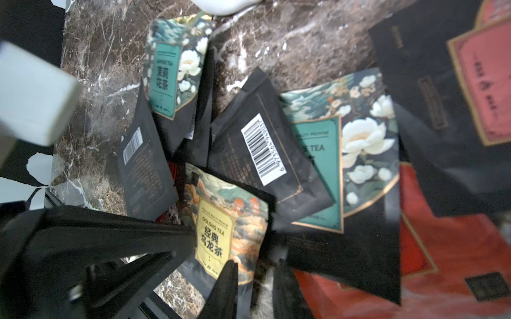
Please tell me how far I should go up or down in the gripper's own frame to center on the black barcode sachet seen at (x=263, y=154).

4.7 cm up.

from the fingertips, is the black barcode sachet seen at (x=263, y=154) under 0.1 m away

Yes.

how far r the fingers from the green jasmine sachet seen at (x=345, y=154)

About 7.0 cm.

